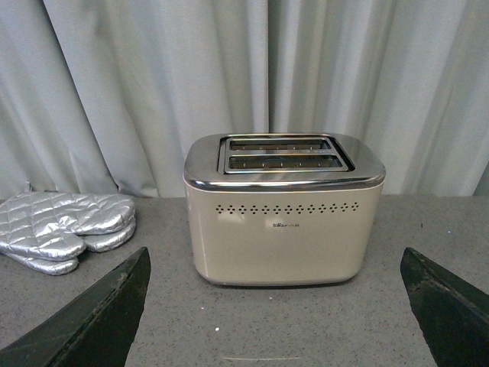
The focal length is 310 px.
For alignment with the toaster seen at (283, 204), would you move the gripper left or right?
right

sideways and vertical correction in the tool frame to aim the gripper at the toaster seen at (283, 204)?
right: 1.4 inches and down: 4.8 inches

